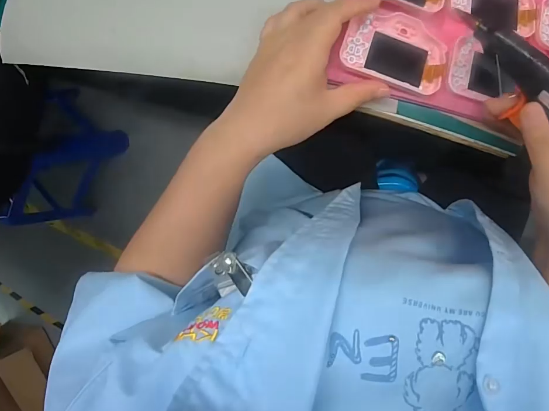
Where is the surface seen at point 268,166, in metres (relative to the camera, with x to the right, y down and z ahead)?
(-0.008, -0.050, 0.459)

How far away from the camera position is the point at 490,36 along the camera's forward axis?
0.188 metres

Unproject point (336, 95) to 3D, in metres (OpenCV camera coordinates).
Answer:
(0.044, -0.080, 0.249)

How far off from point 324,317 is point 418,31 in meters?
0.234

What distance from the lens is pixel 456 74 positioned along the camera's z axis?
0.814 ft

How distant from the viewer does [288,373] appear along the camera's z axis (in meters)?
0.150

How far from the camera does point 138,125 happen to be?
1.090 metres

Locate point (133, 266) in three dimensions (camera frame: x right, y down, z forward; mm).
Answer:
(-133, 59, 318)

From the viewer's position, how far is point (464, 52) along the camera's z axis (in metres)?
0.242

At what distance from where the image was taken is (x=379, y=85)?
0.829ft

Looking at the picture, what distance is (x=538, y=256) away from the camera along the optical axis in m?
0.255

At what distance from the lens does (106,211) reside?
1230 mm

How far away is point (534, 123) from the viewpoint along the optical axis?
185 millimetres
